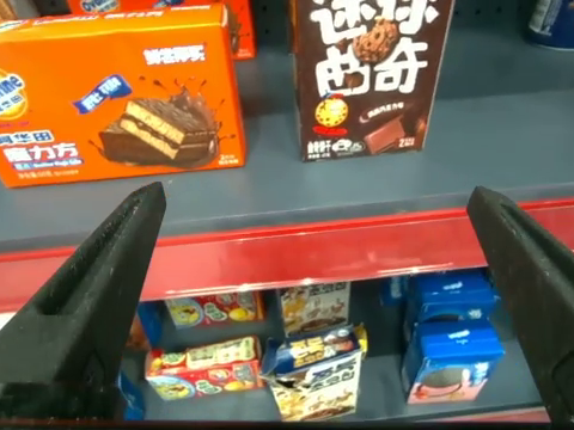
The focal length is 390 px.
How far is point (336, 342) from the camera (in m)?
0.47
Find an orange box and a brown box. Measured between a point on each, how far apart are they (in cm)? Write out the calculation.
Orange box: pixel (90, 97), depth ≈ 24.4 cm
Brown box: pixel (370, 45), depth ≈ 23.2 cm
Difference across the image ≈ 17.6 cm
Depth difference = 24.4 - 23.2 = 1.2 cm
Total distance = sqrt(difference across the image^2 + depth difference^2) = sqrt(17.6^2 + 1.2^2) = 17.6 cm
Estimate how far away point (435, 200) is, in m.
0.25
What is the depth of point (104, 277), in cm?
8.6
